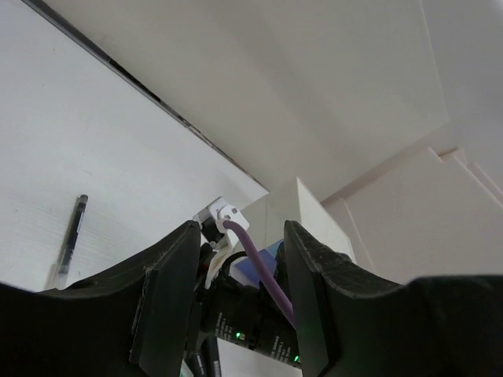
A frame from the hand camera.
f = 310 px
- Is the gripper going to be short of the pen located at (58, 282) even after moving 0.02 metres in the direction it points?
- Yes
- The pen located at (58, 282), relative to the gripper: left side or right side?
- Left
